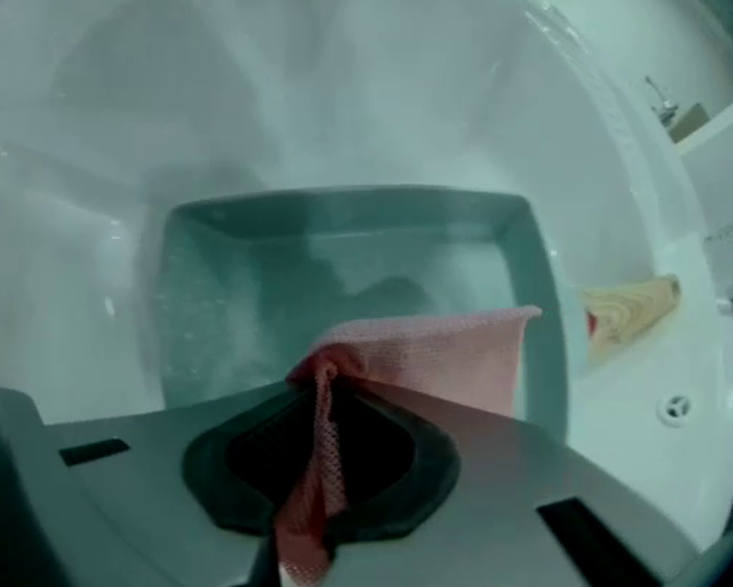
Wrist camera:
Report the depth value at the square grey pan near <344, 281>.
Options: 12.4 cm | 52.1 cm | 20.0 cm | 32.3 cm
12.4 cm
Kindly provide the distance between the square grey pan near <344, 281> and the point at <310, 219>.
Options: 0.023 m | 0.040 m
0.040 m
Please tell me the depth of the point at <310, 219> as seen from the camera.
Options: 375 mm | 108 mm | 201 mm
108 mm
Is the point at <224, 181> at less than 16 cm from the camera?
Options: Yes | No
Yes
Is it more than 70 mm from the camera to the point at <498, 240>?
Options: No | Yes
Yes
